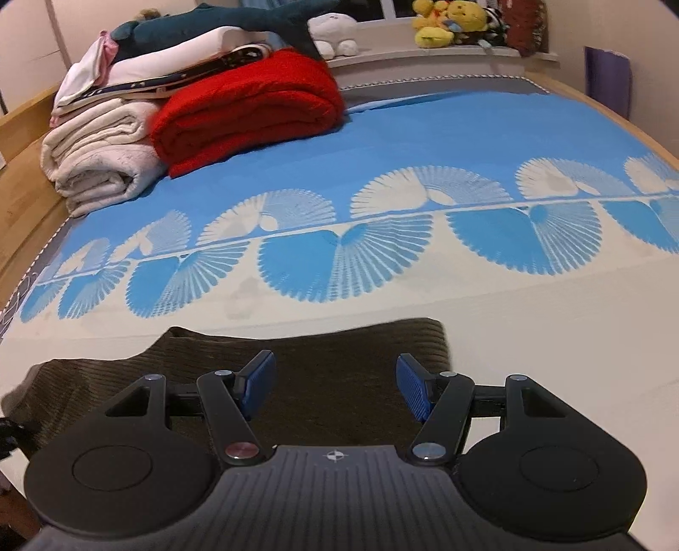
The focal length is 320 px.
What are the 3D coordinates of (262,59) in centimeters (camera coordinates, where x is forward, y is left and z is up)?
(80.8, 24.2, 71.3)

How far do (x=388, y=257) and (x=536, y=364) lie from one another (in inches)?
10.29

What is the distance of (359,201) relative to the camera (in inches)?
23.52

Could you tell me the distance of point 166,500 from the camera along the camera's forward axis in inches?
1.56

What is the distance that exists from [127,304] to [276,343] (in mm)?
415

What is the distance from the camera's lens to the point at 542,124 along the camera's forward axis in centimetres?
70.0

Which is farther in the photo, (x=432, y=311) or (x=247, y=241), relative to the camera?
(x=247, y=241)

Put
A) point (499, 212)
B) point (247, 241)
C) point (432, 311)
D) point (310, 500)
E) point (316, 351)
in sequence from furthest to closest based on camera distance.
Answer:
1. point (247, 241)
2. point (499, 212)
3. point (432, 311)
4. point (316, 351)
5. point (310, 500)

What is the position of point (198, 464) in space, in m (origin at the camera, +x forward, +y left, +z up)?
(0.051, 0.027, -0.035)

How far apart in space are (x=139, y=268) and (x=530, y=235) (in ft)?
2.542

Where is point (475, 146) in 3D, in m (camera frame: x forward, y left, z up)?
(0.672, -0.325, 0.334)

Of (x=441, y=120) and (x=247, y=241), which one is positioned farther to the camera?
(x=441, y=120)

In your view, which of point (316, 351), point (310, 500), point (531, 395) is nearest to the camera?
point (310, 500)

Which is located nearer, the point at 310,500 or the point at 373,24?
the point at 310,500

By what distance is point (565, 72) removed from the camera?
0.922 m

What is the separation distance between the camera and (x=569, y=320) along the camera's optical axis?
1.092ft

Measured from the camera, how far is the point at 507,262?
1.383 feet

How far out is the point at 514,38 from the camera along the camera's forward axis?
944mm

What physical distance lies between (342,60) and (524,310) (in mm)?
1290

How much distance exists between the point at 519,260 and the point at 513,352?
159 millimetres

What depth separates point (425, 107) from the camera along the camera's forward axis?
35.38 inches

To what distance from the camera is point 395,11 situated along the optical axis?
1559mm

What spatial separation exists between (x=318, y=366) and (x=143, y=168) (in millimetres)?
982
